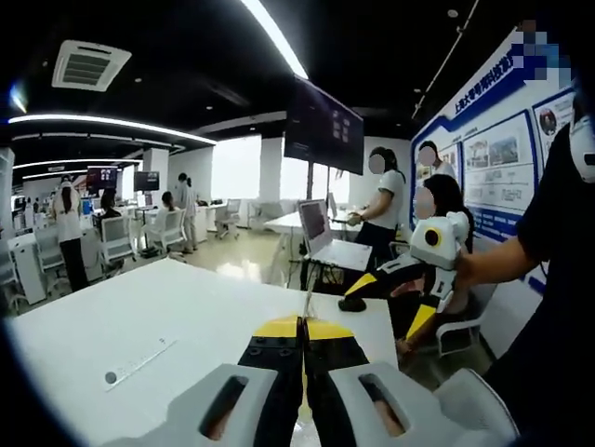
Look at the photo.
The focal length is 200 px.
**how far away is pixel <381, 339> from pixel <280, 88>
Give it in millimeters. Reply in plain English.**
Straight-line distance, pixel <280, 88> to pixel <381, 339>: 3551 mm.

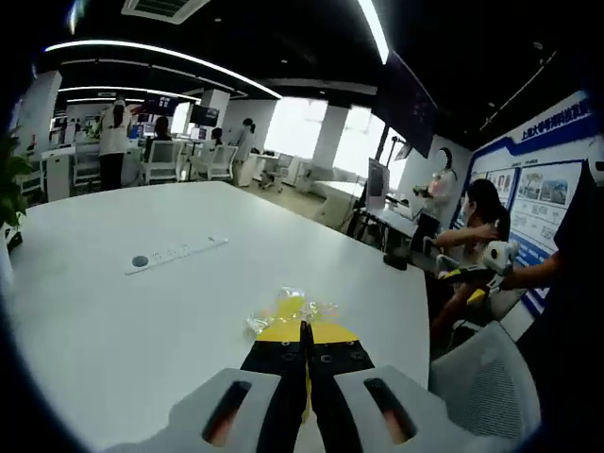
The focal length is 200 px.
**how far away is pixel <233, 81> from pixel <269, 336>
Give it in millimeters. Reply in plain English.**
Straight-line distance, pixel <269, 336> to pixel <233, 81>: 6363 mm.

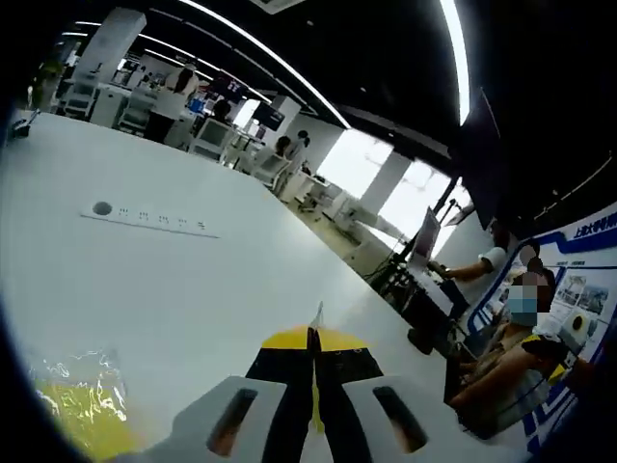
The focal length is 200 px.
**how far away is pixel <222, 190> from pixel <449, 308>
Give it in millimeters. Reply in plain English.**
Straight-line distance, pixel <449, 308> to pixel <222, 190>: 940 mm.

